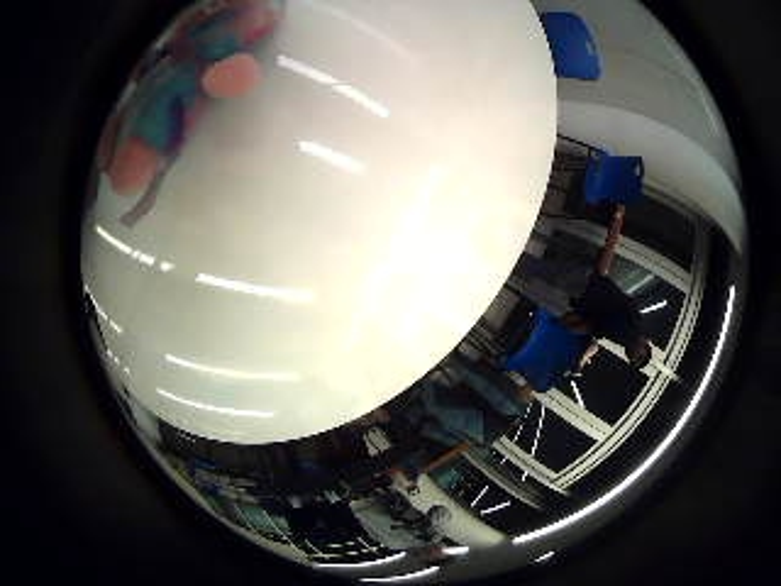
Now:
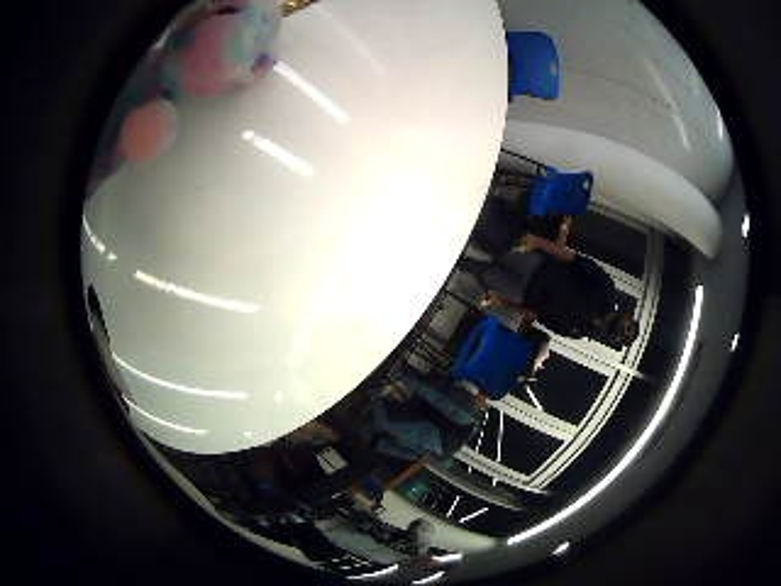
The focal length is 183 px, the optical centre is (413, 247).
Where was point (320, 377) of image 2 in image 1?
[399, 365]
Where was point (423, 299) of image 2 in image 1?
[482, 299]
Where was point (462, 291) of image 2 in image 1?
[515, 281]
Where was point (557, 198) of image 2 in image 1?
[610, 184]
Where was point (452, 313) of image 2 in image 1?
[505, 304]
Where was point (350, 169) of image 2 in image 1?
[437, 199]
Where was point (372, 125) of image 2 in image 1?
[451, 157]
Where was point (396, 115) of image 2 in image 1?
[470, 142]
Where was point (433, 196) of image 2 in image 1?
[500, 207]
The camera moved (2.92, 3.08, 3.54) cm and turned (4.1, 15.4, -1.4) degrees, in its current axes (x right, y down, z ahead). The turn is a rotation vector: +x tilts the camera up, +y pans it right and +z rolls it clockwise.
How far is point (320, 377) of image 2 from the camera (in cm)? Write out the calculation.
Same point in image 1: (399, 365)
Lens distortion: too large to triangulate
Estimated depth ≈ 19.0 cm
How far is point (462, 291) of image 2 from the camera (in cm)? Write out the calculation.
Same point in image 1: (515, 281)
Lens distortion: too large to triangulate
Estimated depth ≈ 231.7 cm
